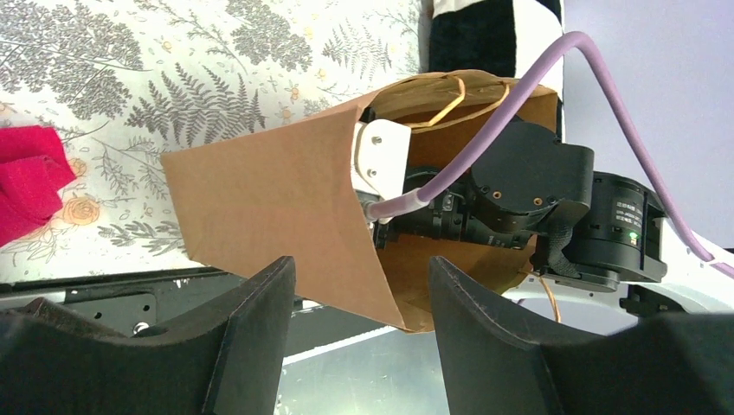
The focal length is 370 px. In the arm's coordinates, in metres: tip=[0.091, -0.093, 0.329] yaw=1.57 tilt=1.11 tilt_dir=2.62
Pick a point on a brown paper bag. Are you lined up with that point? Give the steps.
Brown paper bag: pixel (266, 203)
Spot straight below the gripper: (142, 232)
Error right in the picture ≈ 0.026 m
Error up in the picture ≈ 0.025 m
Picture right, in the arm's axes = (cos(yaw), sin(yaw)) = (cos(1.57), sin(1.57)) = (0.001, 1.000)
Picture up, in the arm's axes = (-sin(yaw), cos(yaw)) = (-1.000, 0.001)
Move = error right · picture right + error up · picture up = 0.026 · (0.001, 1.000) + 0.025 · (-1.000, 0.001) = (-0.025, 0.026) m
Goal = tip + move = (0.091, -0.093) + (-0.025, 0.026) = (0.066, -0.067) m
Distance to move = √((-0.025)² + 0.026²) = 0.036 m
Lined up (within 0.02 m)? 0.036 ≥ 0.02, so no
